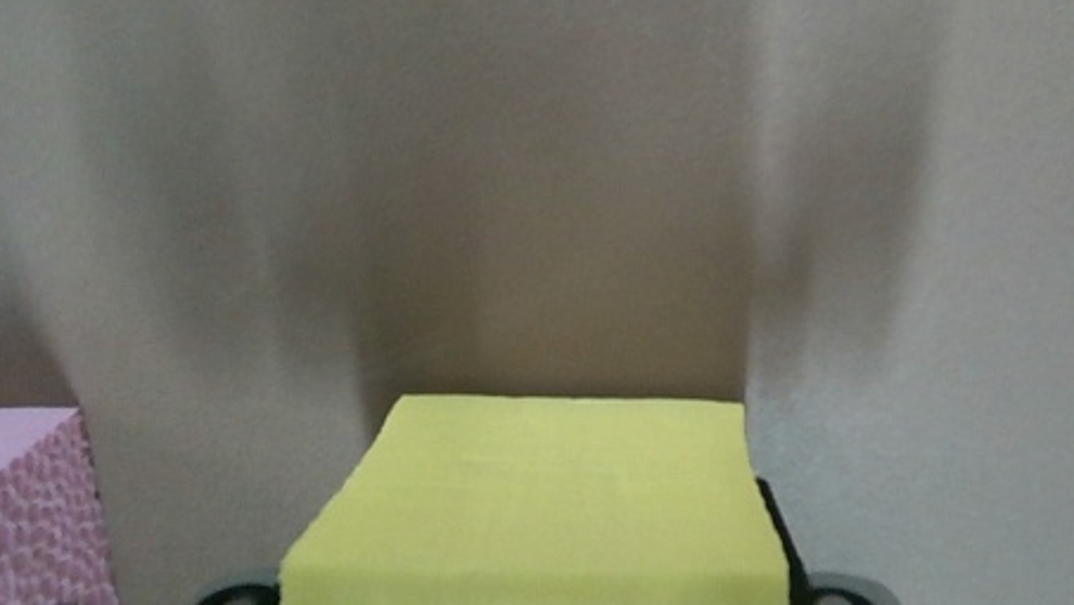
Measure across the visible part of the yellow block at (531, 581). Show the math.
True span ≈ 6.2 cm
Edge pixels: (283, 581), (785, 581)
Apparent span = 785 − 283 = 502 px
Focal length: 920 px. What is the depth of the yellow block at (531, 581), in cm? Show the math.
Depth = focal length × true span / apparent span = 920 × 6.2 / 502 = 11.4 cm
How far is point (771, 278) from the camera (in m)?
0.160
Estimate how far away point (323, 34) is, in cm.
15.2
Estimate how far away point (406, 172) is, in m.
0.157
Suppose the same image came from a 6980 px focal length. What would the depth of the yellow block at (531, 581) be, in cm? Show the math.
Depth = focal length × true span / apparent span = 6980 × 6.2 / 502 = 86.2 cm
